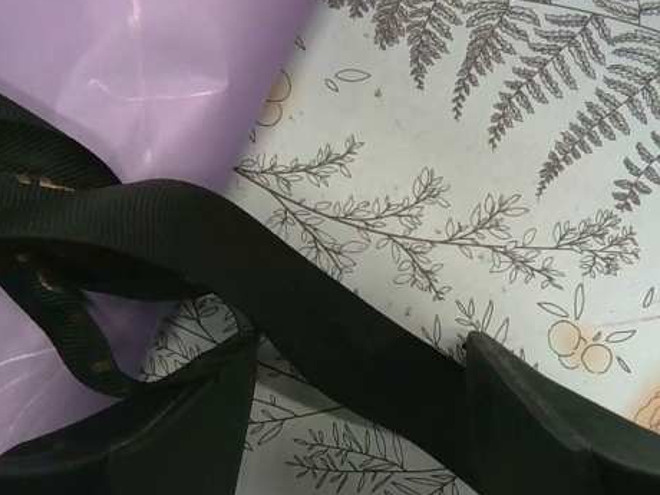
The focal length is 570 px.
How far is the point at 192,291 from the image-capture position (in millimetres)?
132

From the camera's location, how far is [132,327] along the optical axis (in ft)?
0.423

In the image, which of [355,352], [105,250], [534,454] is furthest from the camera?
[355,352]

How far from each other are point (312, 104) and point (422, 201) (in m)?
0.040

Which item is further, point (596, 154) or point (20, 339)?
point (596, 154)

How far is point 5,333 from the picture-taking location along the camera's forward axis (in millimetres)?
120

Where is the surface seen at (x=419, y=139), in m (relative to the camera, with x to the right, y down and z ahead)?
(0.024, -0.029, 0.153)

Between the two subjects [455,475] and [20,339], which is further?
[455,475]

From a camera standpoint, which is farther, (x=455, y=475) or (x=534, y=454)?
(x=455, y=475)

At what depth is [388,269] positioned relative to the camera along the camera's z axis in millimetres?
152

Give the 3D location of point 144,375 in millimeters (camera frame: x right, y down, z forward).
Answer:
(-51, 35, 155)

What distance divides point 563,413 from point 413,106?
94mm

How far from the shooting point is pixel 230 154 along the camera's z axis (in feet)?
0.451

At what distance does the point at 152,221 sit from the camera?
11.0 cm

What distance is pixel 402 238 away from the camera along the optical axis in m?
0.152

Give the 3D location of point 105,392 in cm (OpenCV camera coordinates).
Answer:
(-4.9, 3.2, 12.4)

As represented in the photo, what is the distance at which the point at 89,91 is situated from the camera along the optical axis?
0.120 metres

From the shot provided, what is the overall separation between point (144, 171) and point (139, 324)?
0.115 feet

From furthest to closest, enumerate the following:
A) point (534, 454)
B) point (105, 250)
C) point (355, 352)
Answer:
point (355, 352) > point (105, 250) > point (534, 454)

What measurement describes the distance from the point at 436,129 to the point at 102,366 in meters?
0.101

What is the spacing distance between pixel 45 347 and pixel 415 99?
4.28 inches

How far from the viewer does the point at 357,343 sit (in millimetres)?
144

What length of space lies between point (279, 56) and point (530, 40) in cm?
6.9
